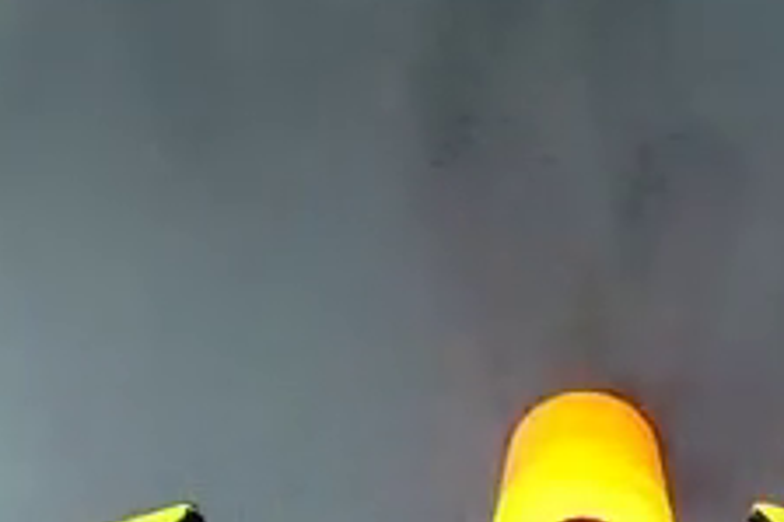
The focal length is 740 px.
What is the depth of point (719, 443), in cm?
14.7
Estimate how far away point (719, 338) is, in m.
0.147
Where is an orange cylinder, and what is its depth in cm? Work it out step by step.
Position in the image: (586, 520)
Opposite edges: (495, 513), (670, 513)
Span in pixels = 670 − 495 = 175 px
Physical span ≈ 2.4 cm
Depth = focal length × physical span ÷ span in pixels = 740 × 2.4 ÷ 175 = 10.1 cm
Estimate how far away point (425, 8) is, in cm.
15.5
